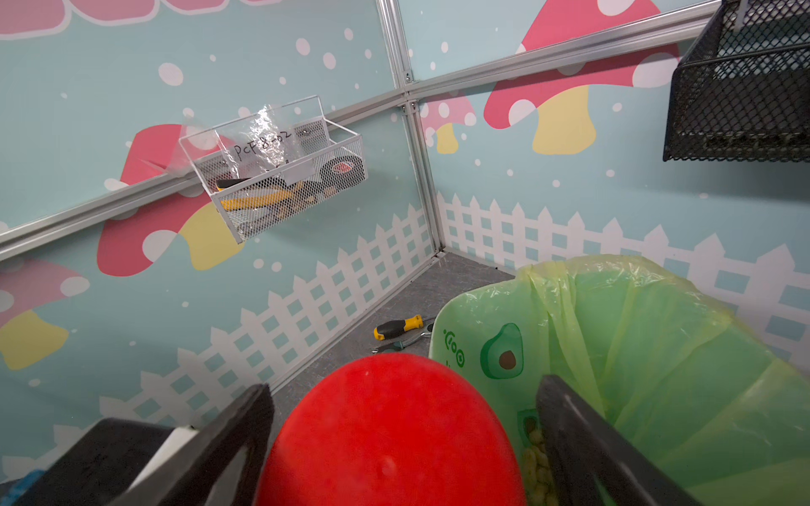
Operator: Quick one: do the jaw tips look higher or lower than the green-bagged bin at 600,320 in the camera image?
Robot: In the camera image, the jaw tips appear lower than the green-bagged bin at 600,320.
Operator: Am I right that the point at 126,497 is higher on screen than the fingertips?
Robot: No.
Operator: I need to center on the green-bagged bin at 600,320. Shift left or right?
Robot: Right, I think.
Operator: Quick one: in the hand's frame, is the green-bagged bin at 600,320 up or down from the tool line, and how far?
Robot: Shift 0.098 metres down.
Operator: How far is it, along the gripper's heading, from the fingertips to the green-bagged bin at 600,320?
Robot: Roughly 0.156 metres ahead of the tips.
